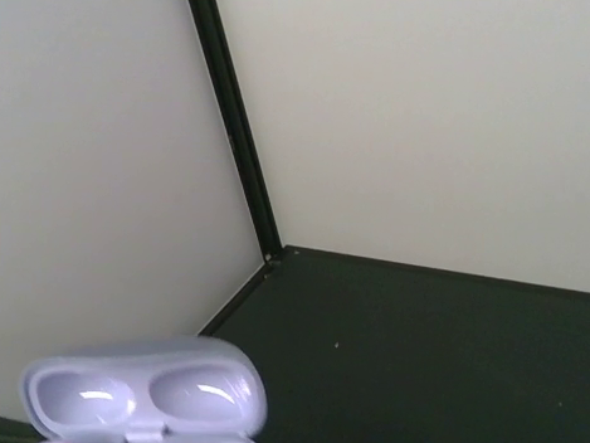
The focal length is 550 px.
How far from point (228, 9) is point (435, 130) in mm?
350

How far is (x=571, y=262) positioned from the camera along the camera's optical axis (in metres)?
0.76

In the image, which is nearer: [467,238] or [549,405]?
[549,405]

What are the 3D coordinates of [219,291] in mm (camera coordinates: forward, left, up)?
(945, 134, -123)

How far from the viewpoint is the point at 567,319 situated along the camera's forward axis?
708 mm

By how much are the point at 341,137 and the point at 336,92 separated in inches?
2.76

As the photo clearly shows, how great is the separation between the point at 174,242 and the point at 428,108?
41.3 cm

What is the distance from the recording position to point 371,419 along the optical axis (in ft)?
2.06

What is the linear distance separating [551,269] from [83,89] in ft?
2.18

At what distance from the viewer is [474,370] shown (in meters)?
0.67

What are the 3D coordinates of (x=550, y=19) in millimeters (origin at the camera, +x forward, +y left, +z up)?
(616, -267, 212)

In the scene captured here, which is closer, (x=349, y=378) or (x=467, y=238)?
(x=349, y=378)

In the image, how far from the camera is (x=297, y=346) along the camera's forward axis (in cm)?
76.1

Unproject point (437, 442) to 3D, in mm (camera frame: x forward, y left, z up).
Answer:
(589, -152, -238)

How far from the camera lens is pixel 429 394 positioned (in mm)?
645

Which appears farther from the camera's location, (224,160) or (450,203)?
(224,160)

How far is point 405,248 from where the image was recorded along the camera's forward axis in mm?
882

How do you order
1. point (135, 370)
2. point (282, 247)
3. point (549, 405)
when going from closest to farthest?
point (135, 370), point (549, 405), point (282, 247)

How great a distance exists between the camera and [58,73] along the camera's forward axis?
2.111 ft

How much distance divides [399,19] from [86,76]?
39.5 centimetres

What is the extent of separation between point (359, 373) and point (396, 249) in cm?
25.7

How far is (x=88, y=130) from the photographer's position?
68.8cm

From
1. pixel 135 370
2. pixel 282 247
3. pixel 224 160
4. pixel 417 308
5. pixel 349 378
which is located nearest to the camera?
pixel 135 370
